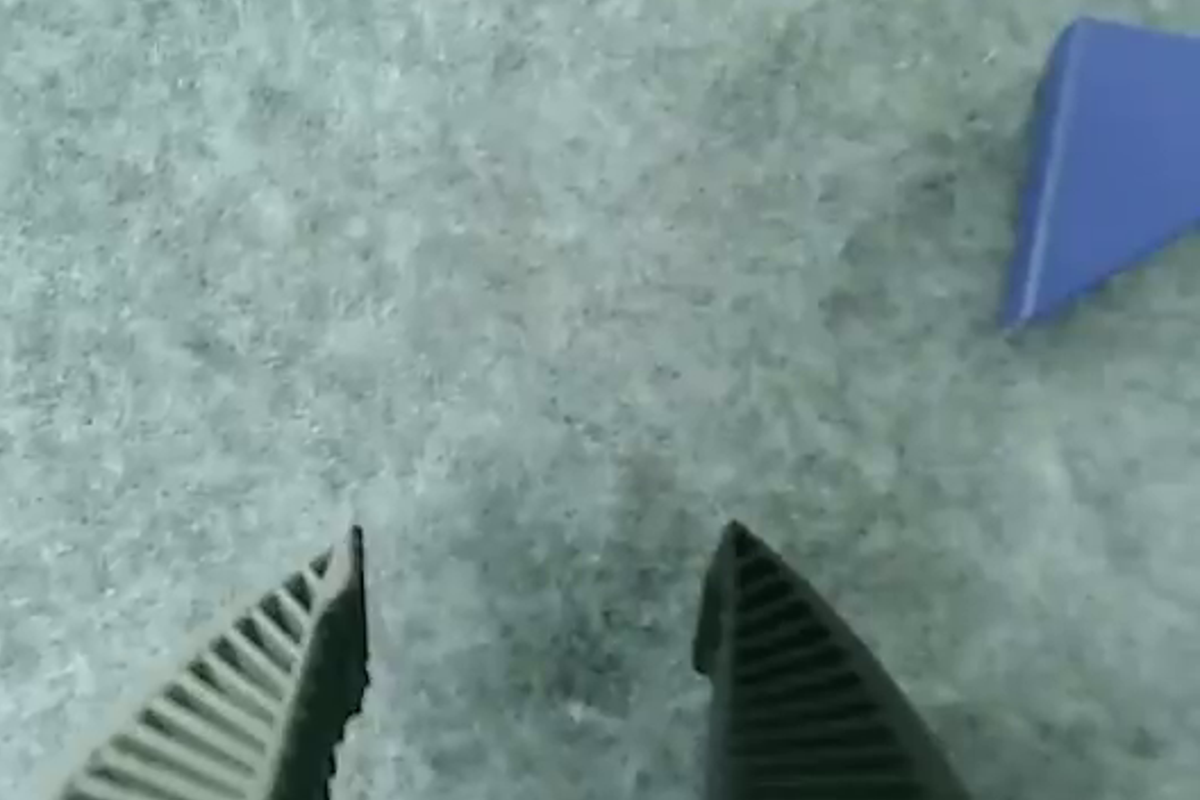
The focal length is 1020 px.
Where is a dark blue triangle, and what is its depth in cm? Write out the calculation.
Pixel: (1098, 157)
Edges: (1097, 284), (1135, 25)
Span in the image = √((1135 - 1097)² + (284 - 25)²) = 262 px
Real span ≈ 4.0 cm
Distance = focal length · real span / span in the image = 1020 · 4.0 / 262 = 15.6 cm
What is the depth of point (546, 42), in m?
0.168
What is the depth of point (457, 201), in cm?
16.5
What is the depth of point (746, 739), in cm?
9.4
